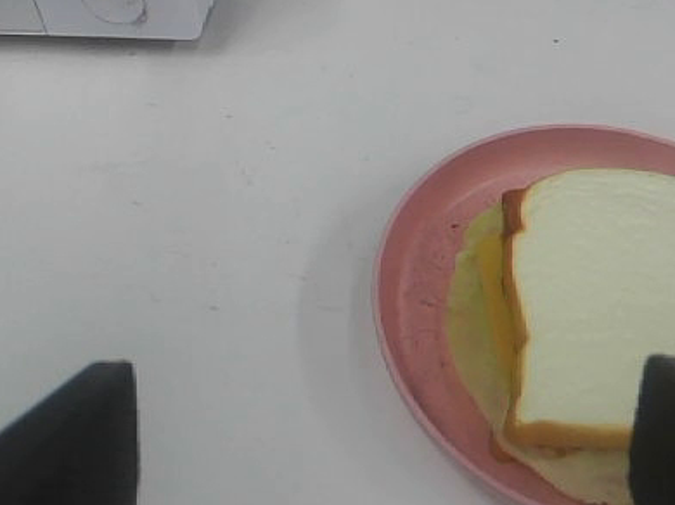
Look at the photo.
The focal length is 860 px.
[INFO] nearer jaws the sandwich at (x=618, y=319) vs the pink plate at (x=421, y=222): the sandwich
